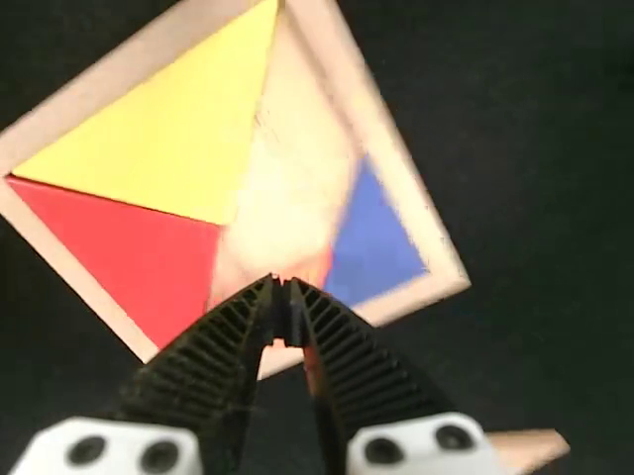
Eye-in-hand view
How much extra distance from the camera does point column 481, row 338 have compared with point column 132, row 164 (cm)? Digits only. 3.8
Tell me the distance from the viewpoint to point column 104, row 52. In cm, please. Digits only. 13.9
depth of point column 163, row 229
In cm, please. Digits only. 15.5
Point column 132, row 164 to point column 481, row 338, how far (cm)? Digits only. 14.9
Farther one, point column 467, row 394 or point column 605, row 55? point column 467, row 394
